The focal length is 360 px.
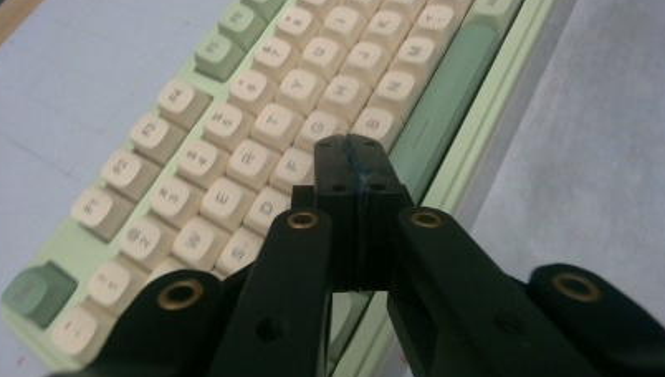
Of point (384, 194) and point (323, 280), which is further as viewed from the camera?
point (384, 194)

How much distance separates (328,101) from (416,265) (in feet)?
0.34

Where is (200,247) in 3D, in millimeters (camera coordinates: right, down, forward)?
(-48, 21, 130)

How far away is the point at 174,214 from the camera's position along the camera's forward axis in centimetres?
13.7

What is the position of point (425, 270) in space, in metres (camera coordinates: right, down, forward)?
(0.017, 0.015, 0.064)

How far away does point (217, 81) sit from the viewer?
0.570 ft

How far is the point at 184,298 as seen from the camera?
0.06 meters

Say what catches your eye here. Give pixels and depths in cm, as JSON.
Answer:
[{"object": "letter keys", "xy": [252, 161], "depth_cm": 14.7}]

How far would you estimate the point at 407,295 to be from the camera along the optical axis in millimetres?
81

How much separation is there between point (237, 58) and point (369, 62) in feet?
0.21

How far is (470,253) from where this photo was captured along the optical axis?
2.69 inches

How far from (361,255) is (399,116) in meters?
0.08

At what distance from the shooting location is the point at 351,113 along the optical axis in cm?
15.3

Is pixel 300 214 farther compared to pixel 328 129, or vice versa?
pixel 328 129

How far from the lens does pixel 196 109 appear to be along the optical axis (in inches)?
6.49

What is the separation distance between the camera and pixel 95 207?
143 millimetres

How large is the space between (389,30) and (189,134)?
103 millimetres

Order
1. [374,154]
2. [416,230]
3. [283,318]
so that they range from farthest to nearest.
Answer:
[374,154]
[416,230]
[283,318]
